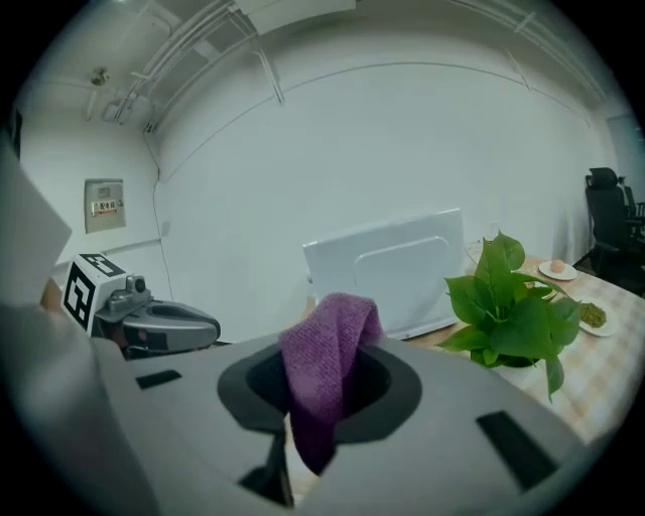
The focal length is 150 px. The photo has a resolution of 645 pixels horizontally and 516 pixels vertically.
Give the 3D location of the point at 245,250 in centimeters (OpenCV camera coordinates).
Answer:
(-62.7, -4.1, 115.0)

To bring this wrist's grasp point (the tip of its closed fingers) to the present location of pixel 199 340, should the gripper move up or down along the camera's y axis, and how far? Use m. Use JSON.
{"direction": "down", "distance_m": 0.035}

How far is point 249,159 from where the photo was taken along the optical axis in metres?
0.964

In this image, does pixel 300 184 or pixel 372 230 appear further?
pixel 300 184

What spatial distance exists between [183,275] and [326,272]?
6.679ft

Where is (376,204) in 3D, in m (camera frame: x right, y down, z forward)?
(0.334, -0.322, 0.894)

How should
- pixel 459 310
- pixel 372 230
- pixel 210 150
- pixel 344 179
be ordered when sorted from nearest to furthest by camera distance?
pixel 459 310
pixel 372 230
pixel 344 179
pixel 210 150

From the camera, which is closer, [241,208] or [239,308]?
[241,208]

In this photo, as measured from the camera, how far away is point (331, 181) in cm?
91.0

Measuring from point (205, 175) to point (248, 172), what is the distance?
1.683 feet

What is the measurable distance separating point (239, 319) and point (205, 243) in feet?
2.714

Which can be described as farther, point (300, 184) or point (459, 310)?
point (300, 184)

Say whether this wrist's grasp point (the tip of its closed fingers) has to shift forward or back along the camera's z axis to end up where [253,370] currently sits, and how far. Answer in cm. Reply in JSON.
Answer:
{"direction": "back", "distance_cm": 5.3}

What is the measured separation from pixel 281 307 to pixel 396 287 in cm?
113.6

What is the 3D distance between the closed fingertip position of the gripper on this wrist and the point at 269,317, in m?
1.350

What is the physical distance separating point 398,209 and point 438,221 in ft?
2.444

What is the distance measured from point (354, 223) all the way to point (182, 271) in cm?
195.4

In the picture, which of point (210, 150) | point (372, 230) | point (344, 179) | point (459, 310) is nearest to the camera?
point (459, 310)

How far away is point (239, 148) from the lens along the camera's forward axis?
3.134 feet

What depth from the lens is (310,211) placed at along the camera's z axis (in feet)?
3.215

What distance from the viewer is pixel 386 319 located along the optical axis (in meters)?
0.269

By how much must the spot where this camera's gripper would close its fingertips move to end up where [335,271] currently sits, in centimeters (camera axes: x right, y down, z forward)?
(2.8, -2.5, 15.6)

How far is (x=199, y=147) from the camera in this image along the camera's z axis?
3.323ft

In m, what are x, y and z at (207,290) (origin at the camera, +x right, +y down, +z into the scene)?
(-1.236, 0.377, 1.371)

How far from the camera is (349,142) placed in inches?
32.50

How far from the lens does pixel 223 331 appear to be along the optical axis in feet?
4.847

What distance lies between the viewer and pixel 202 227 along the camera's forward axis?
1196mm
